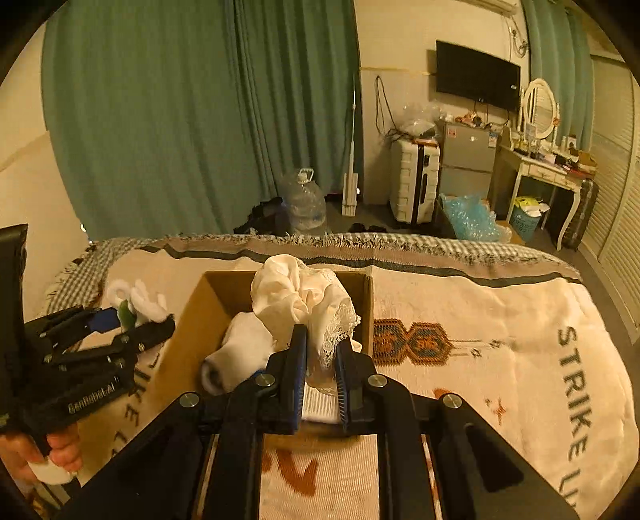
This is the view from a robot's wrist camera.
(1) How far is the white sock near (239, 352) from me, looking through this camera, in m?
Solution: It's roughly 0.263 metres from the lens.
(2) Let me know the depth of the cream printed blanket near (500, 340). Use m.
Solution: Roughly 0.294 metres.
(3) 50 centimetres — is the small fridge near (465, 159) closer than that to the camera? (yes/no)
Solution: No.
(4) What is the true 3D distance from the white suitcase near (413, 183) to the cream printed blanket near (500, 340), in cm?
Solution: 138.0 centimetres or so.
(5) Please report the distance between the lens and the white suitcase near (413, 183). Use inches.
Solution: Roughly 57.5 inches from the viewpoint.
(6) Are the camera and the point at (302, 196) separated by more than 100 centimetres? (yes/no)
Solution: Yes.
